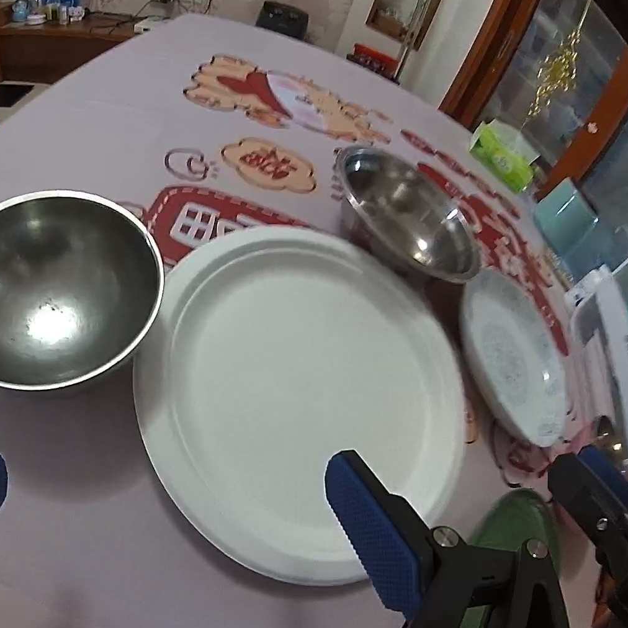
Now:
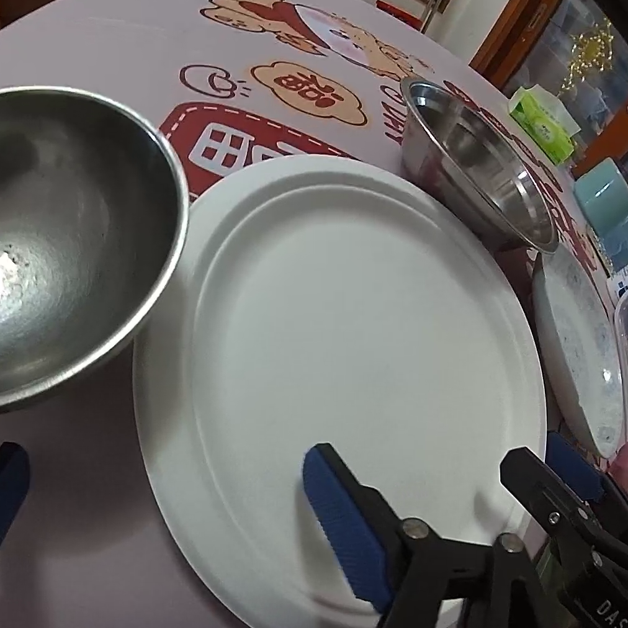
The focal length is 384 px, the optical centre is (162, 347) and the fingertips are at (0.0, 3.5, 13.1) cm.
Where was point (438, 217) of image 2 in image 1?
[365, 266]
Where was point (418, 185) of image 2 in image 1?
[350, 240]
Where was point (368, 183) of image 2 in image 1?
[306, 245]
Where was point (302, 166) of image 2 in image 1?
[252, 237]
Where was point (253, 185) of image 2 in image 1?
[215, 254]
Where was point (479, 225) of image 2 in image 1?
[401, 268]
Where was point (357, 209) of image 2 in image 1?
[295, 264]
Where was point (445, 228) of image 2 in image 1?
[370, 273]
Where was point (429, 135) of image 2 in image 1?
[353, 201]
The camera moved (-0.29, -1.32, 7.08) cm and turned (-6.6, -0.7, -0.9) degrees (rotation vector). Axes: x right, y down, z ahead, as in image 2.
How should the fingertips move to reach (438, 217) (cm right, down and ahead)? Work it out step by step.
Same point in image 1: (365, 266)
Lens distortion: too large to triangulate
Depth ≈ 16.5 cm
Right of the camera ≈ 15.5 cm
Down from the camera ≈ -7.3 cm
Offset = (right, down, depth) - fingertips = (15.5, -7.3, 16.5) - (0.0, 3.5, 13.1) = (15.5, -10.8, 3.4) cm
Between the fingers? no
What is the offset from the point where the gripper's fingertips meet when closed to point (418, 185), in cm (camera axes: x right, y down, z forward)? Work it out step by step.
Same point in image 1: (350, 240)
Lens distortion: too large to triangulate
Depth ≈ 18.7 cm
Right of the camera ≈ 16.2 cm
Down from the camera ≈ -10.3 cm
Offset = (right, down, depth) - fingertips = (16.2, -10.3, 18.7) - (0.0, 3.5, 13.1) = (16.2, -13.8, 5.6) cm
Between the fingers? no
